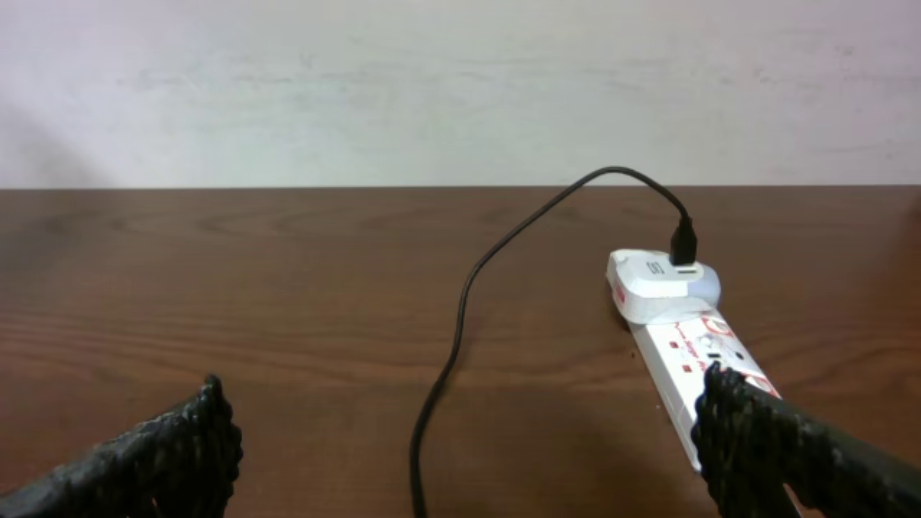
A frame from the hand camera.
The white adapter @ [665, 276] appears at a camera distance of 32 cm.
